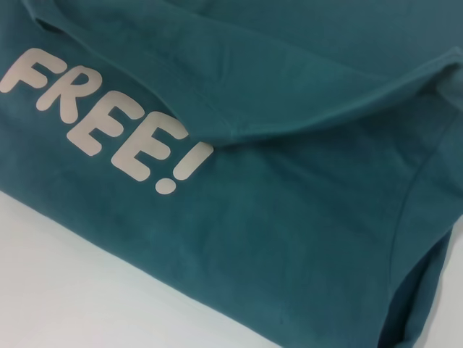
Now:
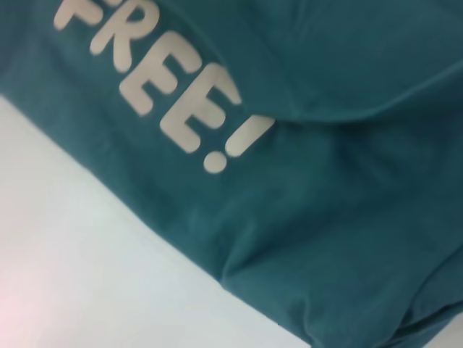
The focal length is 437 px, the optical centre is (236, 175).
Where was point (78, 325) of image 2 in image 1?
out of view
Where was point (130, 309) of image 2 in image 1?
out of view
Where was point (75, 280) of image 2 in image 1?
out of view
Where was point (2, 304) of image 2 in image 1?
out of view
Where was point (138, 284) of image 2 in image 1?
out of view
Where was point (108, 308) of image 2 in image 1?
out of view
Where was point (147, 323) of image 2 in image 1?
out of view
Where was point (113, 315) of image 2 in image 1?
out of view
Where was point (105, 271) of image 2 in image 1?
out of view
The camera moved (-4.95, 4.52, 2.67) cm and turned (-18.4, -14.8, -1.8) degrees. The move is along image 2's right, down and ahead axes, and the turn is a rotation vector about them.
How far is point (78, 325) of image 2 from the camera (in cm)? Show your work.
In image 1: out of view, so can't triangulate
Depth: about 28.1 cm
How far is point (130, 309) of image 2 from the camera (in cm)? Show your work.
In image 1: out of view, so can't triangulate
Depth: about 27.3 cm
